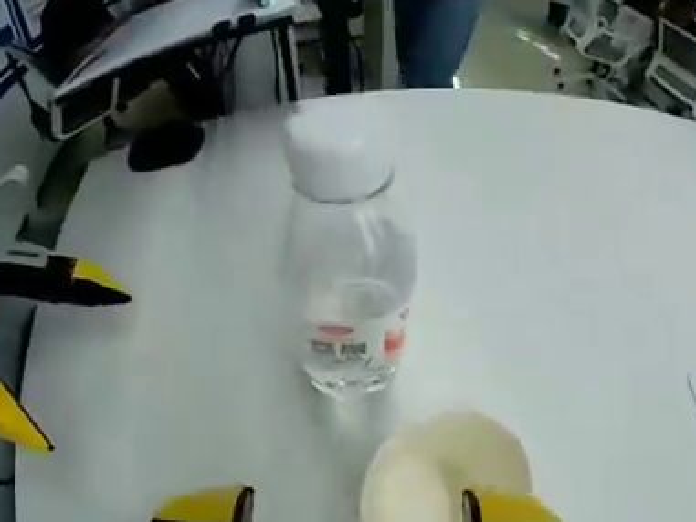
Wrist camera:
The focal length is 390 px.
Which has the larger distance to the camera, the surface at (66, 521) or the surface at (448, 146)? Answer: The more distant is the surface at (448, 146).
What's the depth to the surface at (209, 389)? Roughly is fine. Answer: About 9 in from the camera.
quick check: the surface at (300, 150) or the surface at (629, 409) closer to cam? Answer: That's the surface at (300, 150).
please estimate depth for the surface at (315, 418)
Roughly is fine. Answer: Roughly 9 in from the viewpoint.
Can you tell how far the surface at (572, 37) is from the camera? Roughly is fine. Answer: Close to 79 in.
